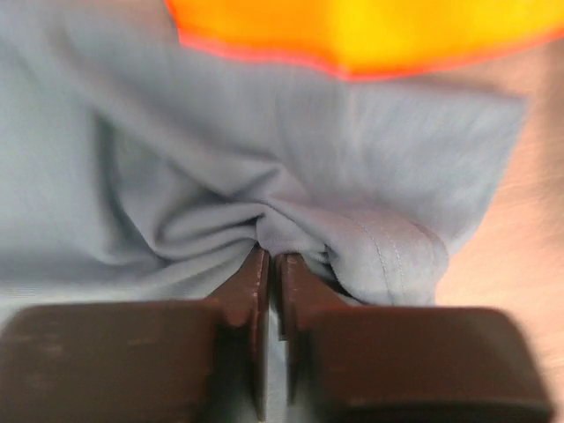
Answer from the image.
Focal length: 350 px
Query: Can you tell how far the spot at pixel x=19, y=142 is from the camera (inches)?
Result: The camera is 5.3 in from the spot at pixel x=19, y=142.
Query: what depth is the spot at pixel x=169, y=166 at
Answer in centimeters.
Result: About 13.9 cm from the camera.
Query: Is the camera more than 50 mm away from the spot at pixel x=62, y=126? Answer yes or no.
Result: yes
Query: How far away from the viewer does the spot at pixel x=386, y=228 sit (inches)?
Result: Roughly 5.8 in from the viewpoint.
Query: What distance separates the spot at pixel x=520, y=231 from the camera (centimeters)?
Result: It's roughly 18.1 cm from the lens.
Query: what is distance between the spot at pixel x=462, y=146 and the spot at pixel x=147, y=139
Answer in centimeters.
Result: About 12.6 cm.
